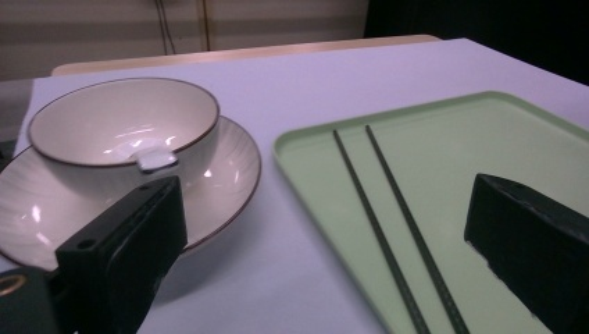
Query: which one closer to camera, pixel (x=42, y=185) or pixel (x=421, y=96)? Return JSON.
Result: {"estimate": "pixel (x=42, y=185)"}
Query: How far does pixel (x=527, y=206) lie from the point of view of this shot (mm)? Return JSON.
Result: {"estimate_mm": 71}
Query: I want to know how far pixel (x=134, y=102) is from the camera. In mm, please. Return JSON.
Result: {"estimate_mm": 242}
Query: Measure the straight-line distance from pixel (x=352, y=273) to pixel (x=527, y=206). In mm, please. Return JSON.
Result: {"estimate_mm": 142}
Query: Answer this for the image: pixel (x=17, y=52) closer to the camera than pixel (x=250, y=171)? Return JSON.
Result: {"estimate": false}
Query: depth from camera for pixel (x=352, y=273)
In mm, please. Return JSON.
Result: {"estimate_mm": 198}
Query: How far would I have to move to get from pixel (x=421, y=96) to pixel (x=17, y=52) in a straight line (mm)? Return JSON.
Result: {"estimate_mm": 1574}
